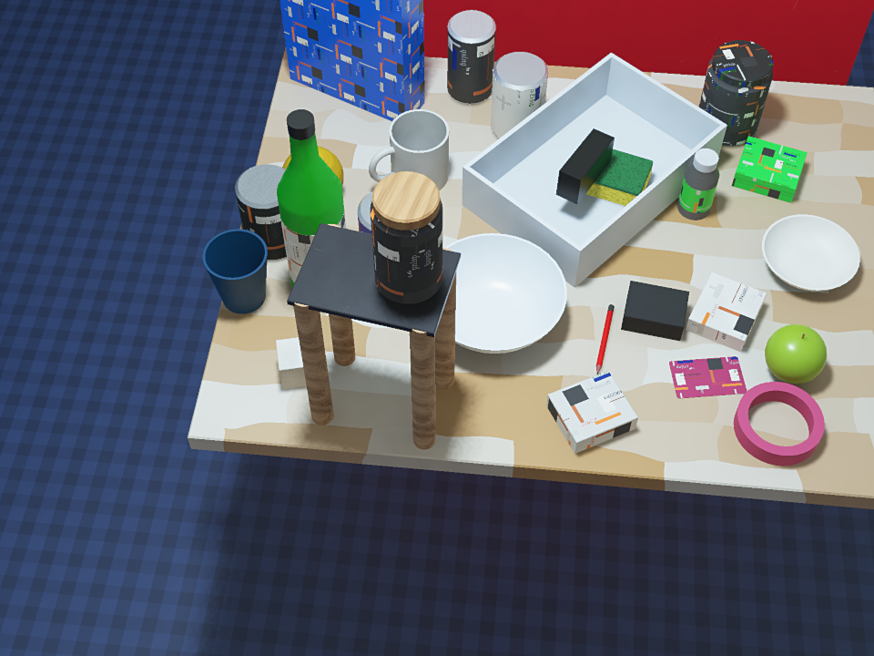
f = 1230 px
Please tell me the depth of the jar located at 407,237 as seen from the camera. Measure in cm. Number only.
117
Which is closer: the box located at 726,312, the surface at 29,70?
box located at 726,312
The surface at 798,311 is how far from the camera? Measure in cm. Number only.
156
